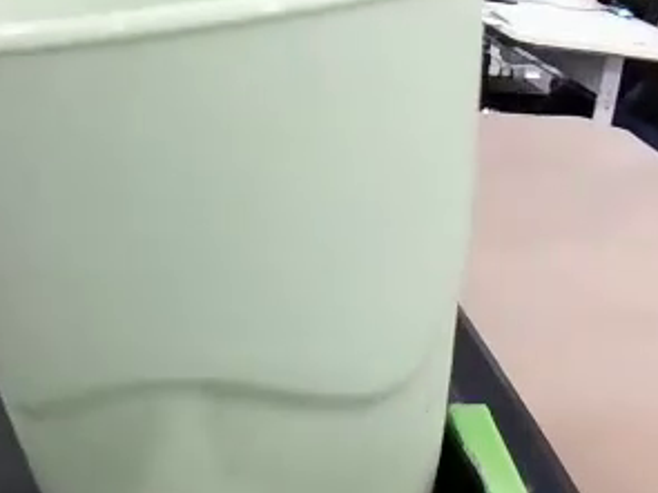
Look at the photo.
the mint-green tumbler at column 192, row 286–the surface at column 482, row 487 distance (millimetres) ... 63
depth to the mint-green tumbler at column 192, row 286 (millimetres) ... 81
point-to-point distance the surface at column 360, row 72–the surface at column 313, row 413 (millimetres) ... 41
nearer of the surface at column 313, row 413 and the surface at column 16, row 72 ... surface at column 16, row 72
